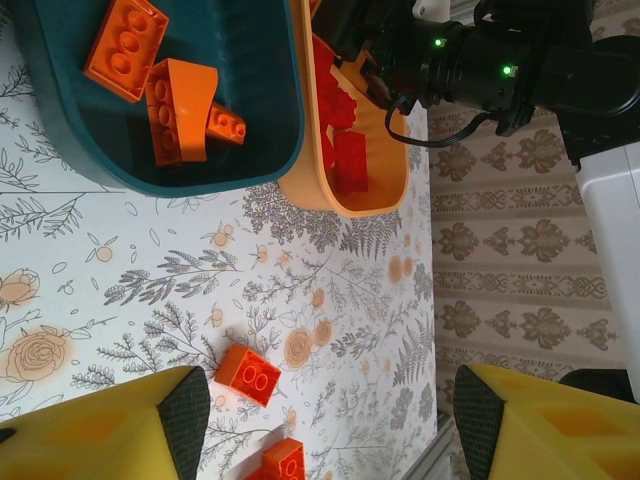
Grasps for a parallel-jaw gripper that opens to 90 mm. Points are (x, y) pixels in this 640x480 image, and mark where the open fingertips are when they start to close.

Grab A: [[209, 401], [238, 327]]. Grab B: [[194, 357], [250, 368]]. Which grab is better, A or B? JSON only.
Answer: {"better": "A", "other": "finger_hits_object"}

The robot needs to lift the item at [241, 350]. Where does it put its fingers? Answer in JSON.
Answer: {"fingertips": [[227, 406], [256, 344]]}

